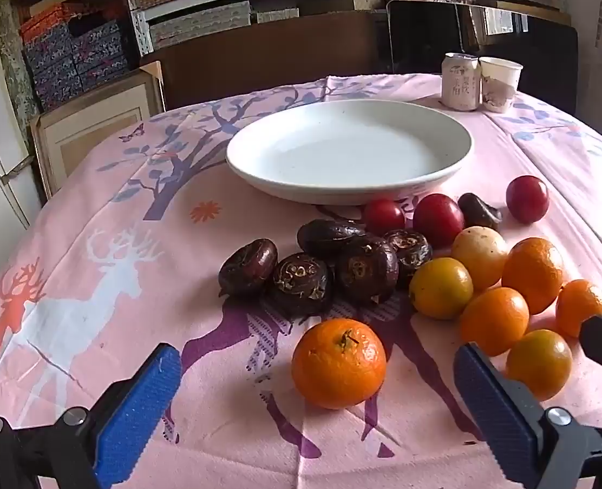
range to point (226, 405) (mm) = 163
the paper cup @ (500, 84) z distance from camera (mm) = 407
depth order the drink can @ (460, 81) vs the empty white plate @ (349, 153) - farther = drink can
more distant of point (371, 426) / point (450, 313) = point (450, 313)
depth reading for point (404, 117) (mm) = 393
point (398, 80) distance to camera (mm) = 602
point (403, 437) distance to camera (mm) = 135
